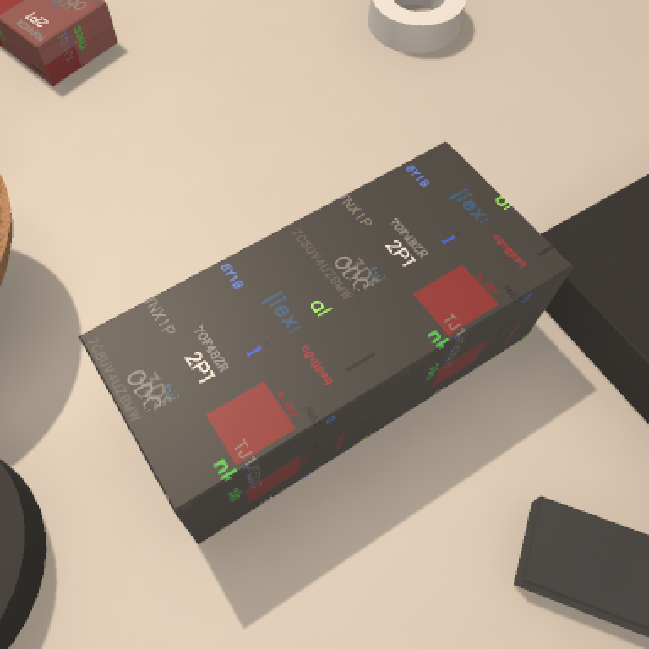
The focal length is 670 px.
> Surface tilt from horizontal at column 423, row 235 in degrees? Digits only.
0
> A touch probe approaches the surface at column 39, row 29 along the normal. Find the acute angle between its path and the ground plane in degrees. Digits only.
90
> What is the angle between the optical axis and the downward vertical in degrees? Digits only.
28
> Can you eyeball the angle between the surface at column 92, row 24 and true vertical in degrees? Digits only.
1
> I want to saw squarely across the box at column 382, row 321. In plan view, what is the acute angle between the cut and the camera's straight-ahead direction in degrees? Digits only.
34
